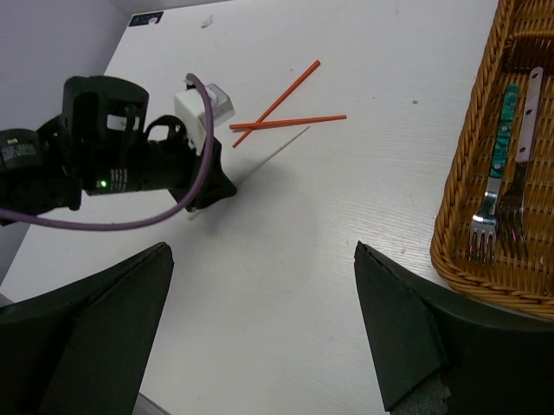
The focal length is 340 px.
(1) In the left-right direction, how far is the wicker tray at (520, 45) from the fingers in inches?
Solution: Right by 10.3 inches
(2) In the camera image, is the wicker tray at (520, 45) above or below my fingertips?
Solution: Above
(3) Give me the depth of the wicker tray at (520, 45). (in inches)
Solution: 14.0 inches
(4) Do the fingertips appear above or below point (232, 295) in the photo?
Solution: Above
